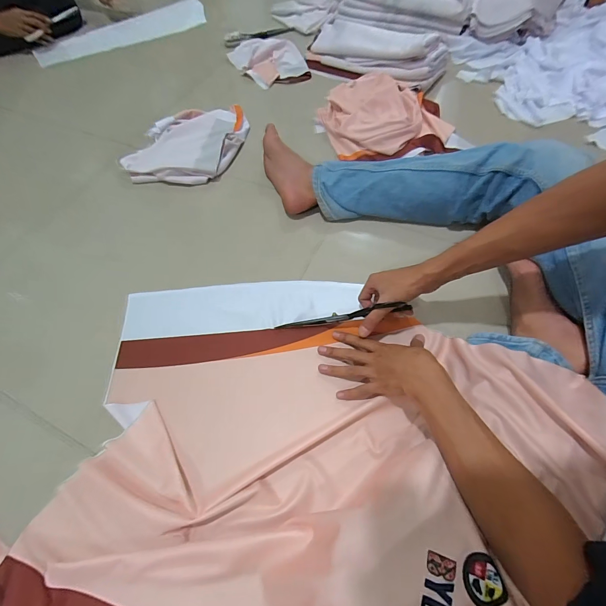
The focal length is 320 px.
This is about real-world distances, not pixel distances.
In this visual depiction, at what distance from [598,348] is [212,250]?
2.061 feet

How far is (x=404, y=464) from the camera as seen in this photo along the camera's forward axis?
37.6 centimetres

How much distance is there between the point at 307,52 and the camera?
1008 mm

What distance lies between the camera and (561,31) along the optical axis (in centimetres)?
92.5

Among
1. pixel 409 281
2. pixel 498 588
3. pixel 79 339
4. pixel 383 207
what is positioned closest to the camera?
pixel 498 588

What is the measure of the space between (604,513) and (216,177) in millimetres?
832

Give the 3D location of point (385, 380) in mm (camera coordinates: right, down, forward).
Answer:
(114, 107, 443)

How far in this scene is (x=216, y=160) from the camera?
766 mm

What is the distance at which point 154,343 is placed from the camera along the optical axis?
1.848 feet

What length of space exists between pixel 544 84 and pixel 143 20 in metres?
1.51

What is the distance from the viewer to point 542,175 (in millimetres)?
534

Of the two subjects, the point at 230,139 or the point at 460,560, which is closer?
the point at 460,560

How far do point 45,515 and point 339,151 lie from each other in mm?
860

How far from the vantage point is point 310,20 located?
1179 millimetres

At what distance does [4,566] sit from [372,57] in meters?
1.26

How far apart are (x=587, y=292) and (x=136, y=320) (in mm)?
713

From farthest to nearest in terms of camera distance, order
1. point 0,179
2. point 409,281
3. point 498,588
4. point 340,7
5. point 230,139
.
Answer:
point 340,7, point 0,179, point 230,139, point 409,281, point 498,588

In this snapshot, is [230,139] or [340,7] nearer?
[230,139]

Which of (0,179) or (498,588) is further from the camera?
(0,179)

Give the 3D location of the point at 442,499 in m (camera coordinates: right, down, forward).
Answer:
(0.144, 0.203, 0.330)

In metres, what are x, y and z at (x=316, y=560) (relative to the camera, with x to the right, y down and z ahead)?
(0.014, 0.265, 0.329)

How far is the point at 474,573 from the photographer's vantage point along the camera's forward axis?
0.29m

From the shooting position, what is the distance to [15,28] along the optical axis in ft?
3.81
